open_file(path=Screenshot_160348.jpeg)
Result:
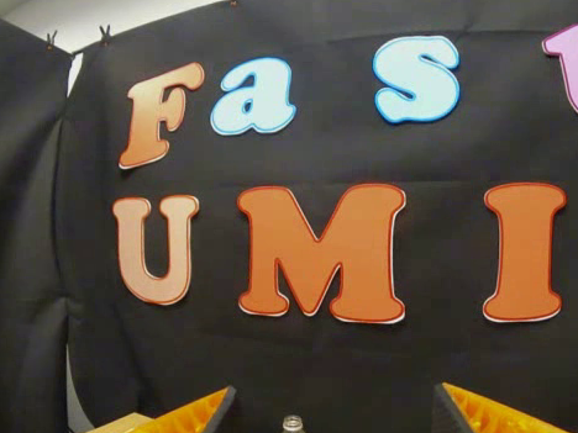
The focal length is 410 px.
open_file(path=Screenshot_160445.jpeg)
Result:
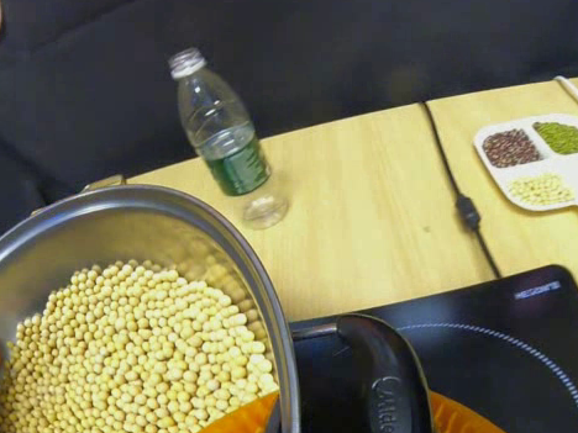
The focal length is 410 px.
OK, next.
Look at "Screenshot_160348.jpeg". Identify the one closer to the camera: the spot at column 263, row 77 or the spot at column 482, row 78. Depth-wise, of the spot at column 263, row 77 and the spot at column 482, row 78, the nearer is the spot at column 482, row 78.
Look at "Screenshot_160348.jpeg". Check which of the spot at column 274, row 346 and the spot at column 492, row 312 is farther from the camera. Seen from the camera, of the spot at column 274, row 346 and the spot at column 492, row 312 the further one is the spot at column 274, row 346.
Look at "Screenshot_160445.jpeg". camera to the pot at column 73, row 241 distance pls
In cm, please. Relative to the camera, the pot at column 73, row 241 sits at a depth of 21.0 centimetres.
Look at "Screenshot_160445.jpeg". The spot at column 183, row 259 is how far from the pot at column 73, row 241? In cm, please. The spot at column 183, row 259 lies at a distance from the pot at column 73, row 241 of about 7.4 centimetres.
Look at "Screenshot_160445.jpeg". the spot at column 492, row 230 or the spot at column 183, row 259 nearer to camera Measured from the camera, the closer of the spot at column 492, row 230 and the spot at column 183, row 259 is the spot at column 183, row 259.
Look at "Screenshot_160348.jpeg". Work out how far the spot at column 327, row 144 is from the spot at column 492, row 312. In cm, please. The real-world distance between the spot at column 327, row 144 and the spot at column 492, row 312 is approximately 43.6 centimetres.
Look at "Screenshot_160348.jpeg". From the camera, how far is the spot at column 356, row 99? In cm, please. The distance from the camera to the spot at column 356, row 99 is 69.0 centimetres.
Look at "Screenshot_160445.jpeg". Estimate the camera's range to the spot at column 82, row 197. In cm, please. Looking through the camera, the spot at column 82, row 197 is about 20.2 centimetres away.
